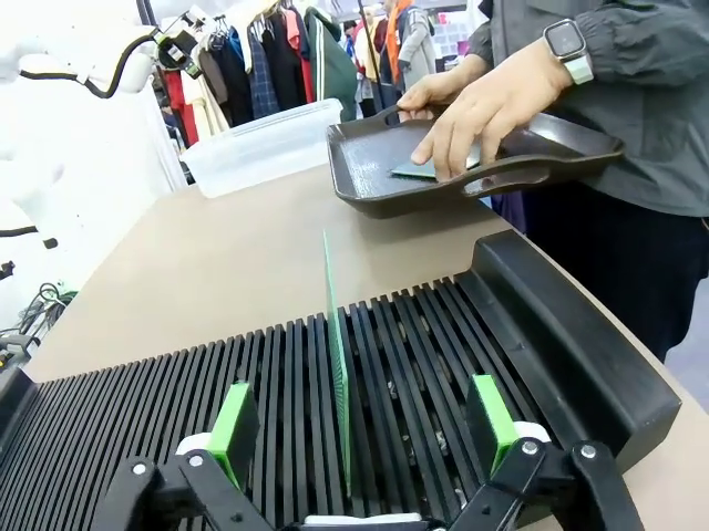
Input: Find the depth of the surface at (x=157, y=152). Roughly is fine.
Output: 191 cm.
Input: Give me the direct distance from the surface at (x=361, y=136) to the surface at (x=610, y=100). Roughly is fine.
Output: 40 cm.
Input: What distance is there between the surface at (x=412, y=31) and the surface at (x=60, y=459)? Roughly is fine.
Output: 334 cm.
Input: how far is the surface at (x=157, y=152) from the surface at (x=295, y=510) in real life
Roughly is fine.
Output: 219 cm.
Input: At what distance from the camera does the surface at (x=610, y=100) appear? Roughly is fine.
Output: 34 cm.
